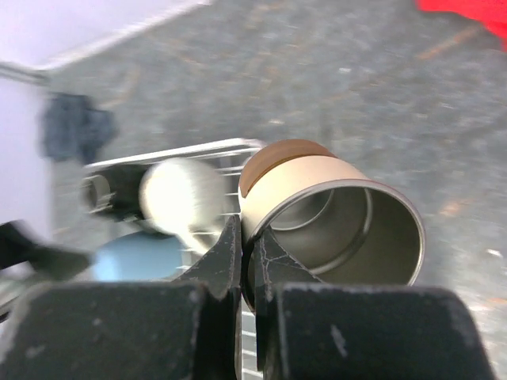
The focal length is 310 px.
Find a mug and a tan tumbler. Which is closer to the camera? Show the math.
Mug: pixel (182, 190), depth ≈ 35.0 cm
Tan tumbler: pixel (347, 226), depth ≈ 17.0 cm
Comparison: 17.0 < 35.0
Closer: tan tumbler
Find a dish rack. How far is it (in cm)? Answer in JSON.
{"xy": [227, 160], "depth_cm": 47.2}
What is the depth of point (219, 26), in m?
0.477
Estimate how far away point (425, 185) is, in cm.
33.7
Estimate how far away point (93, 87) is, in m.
0.647
